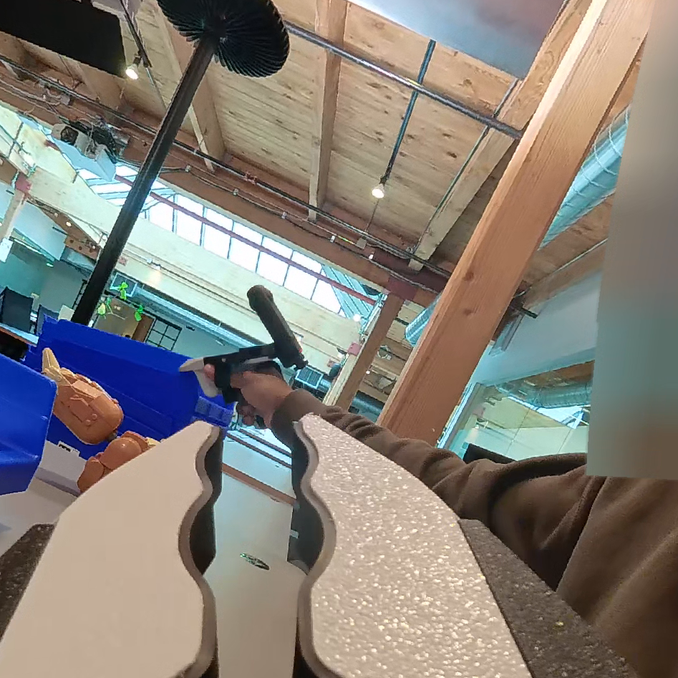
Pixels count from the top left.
Prompt: For this image, determine the depth of the surface at (162, 646). (Unit: centimetres)
Response: 6.4

Prompt: Can you tell if the surface at (575, 237) is closer to the camera than the surface at (423, 502)? Reply YES or NO.
Response: NO.

Prompt: which of the surface at (160, 398) and the surface at (303, 107) does the camera see from farther away
Response: surface at (303, 107)

